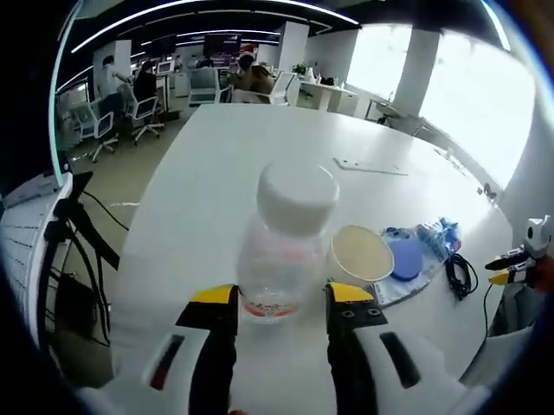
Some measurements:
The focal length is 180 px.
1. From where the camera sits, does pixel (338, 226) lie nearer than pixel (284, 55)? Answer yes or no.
yes
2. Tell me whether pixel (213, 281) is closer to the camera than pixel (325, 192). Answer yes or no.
no
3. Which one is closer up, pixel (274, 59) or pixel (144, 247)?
Pixel (144, 247) is closer to the camera.
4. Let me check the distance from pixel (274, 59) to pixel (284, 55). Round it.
Somewhere around 32 centimeters.
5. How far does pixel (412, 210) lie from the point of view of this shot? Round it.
It's 36 centimeters away.
